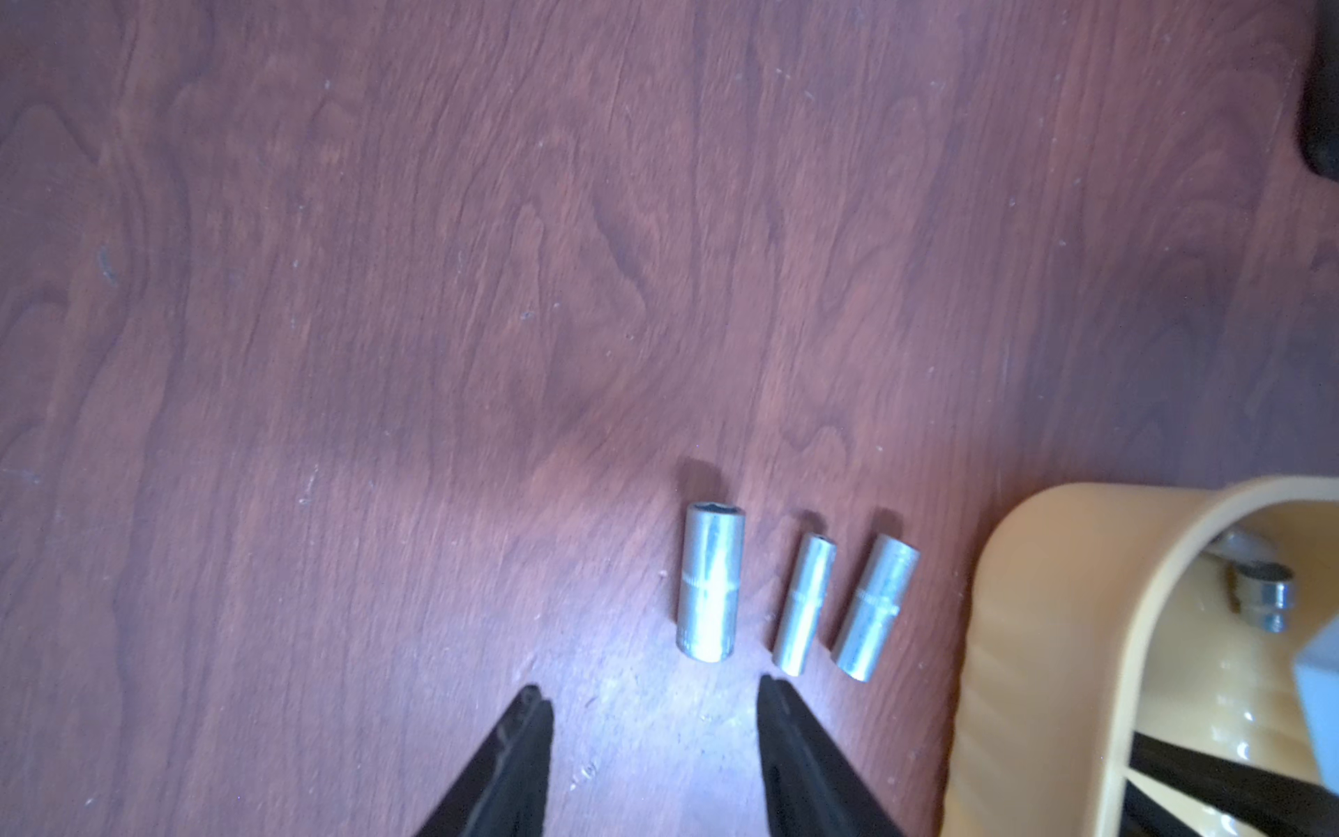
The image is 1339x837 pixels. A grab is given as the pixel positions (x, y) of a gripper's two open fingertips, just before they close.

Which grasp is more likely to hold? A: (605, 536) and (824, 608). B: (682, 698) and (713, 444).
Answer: B

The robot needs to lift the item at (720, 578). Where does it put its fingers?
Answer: [[646, 569], [761, 575]]

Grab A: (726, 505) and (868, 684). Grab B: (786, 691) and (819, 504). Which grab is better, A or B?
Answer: B

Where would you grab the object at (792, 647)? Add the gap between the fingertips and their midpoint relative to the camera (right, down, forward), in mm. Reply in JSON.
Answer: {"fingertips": [[771, 717], [826, 476]], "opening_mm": 87, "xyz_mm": [51, 60, 173]}

